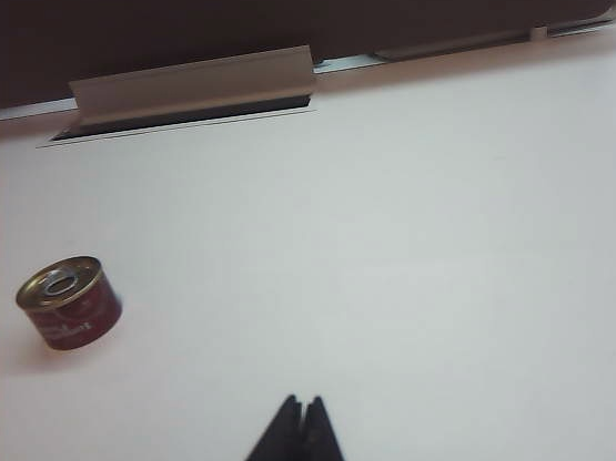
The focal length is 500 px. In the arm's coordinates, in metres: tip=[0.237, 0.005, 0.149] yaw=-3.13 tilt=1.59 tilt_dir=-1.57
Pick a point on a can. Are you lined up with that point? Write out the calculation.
Can: pixel (69, 304)
Going straight down, the gripper lands: below the picture
Offset right in the picture ≈ -0.190 m
Offset up in the picture ≈ 0.181 m
Picture right, in the arm's axes = (cos(yaw), sin(yaw)) = (cos(-3.13), sin(-3.13)) = (-1.000, -0.012)
Picture up, in the arm's axes = (-sin(yaw), cos(yaw)) = (0.012, -1.000)
Move = offset right × picture right + offset up × picture up = -0.190 × (-1.000, -0.012) + 0.181 × (0.012, -1.000) = (0.192, -0.179) m
New position = tip + move = (0.237, 0.005) + (0.192, -0.179) = (0.429, -0.174) m
Distance to move = √(0.192² + (-0.179)²) = 0.262 m
Lined up (within 0.02 m)? 0.262 ≥ 0.02, so no
